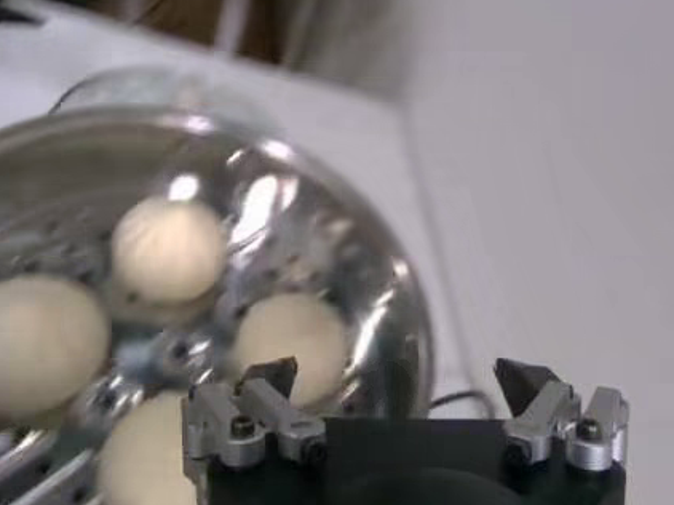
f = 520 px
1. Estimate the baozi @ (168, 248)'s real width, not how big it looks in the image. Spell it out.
Seven centimetres.
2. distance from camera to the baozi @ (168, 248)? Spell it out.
Thirty-four centimetres.
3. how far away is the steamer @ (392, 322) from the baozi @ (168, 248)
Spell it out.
Fifteen centimetres.
